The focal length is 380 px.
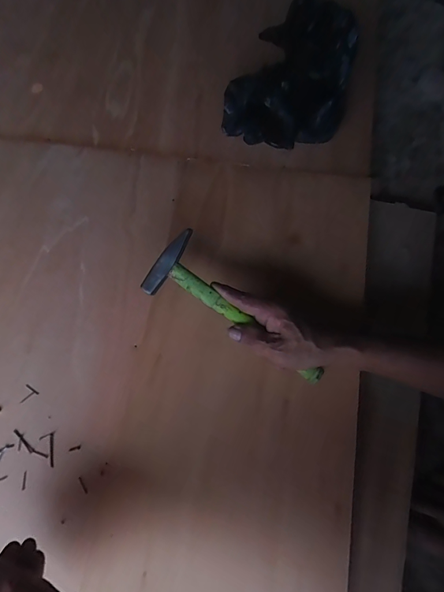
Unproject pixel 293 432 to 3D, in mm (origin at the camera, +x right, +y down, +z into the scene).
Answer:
(85, 163, 459)

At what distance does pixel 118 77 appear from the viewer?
65.1 centimetres

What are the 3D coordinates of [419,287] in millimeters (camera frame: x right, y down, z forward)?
(296, -13, 573)

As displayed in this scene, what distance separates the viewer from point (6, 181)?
586 millimetres

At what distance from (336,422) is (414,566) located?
8.13 inches

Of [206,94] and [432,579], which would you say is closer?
[432,579]

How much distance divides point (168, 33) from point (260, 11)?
167 mm

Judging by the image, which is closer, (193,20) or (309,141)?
(309,141)

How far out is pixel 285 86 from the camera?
0.457 metres

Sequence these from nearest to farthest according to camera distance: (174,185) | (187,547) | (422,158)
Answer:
(187,547) → (174,185) → (422,158)

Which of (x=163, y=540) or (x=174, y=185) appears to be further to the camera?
(x=174, y=185)

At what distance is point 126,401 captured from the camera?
47.2 cm

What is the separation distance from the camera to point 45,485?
17.47 inches

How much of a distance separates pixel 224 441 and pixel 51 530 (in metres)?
0.213

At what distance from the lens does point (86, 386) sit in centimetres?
48.2

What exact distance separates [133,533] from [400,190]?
0.610m

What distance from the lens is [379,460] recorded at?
45.4 cm

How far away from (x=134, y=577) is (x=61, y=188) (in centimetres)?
51.3

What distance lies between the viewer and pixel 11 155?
1.972 feet

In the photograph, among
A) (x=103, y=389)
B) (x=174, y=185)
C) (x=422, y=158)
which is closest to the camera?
(x=103, y=389)

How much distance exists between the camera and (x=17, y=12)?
0.734 m

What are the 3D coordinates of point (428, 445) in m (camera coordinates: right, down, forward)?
(0.274, 0.198, 0.510)

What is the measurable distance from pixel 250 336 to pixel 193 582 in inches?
10.65
